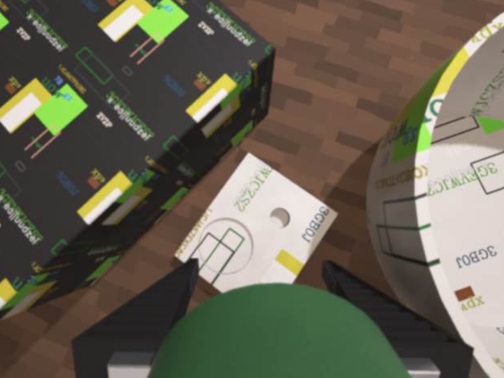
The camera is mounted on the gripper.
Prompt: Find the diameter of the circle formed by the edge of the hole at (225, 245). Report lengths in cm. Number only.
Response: 4

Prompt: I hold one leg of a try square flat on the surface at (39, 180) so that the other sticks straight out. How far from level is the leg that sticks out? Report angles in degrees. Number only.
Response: 90

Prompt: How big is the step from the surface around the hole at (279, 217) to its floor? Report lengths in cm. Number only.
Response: 1

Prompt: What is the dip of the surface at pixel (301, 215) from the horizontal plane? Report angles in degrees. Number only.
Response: 0

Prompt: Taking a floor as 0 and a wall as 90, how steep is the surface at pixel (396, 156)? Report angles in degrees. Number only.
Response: 88

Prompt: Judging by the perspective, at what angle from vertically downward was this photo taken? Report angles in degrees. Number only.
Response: 7

